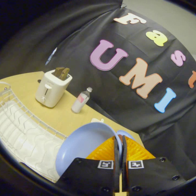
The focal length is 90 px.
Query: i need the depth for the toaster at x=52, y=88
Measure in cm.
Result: roughly 41.5 centimeters
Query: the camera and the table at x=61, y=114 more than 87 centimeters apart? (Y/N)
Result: N
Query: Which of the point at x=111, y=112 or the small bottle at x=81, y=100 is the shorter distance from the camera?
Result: the small bottle at x=81, y=100
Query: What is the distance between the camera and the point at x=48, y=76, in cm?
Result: roughly 39.5 centimeters
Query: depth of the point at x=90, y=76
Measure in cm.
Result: roughly 86.3 centimeters
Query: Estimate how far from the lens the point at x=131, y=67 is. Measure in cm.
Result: roughly 78.8 centimeters
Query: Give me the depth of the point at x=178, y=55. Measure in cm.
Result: roughly 64.4 centimeters
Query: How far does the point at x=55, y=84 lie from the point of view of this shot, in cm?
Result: roughly 41.4 centimeters
